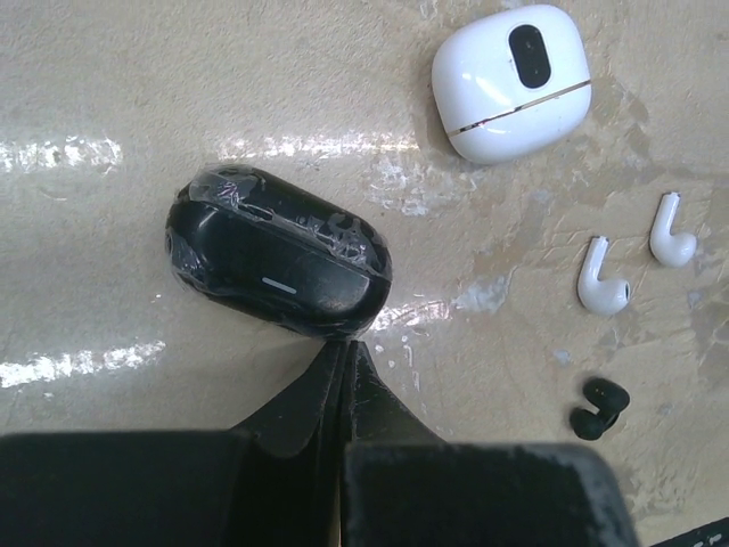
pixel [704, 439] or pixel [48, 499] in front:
pixel [48, 499]
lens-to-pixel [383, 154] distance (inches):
5.9
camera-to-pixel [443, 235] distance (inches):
6.3
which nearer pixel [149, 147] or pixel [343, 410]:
pixel [343, 410]
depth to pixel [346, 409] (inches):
3.4
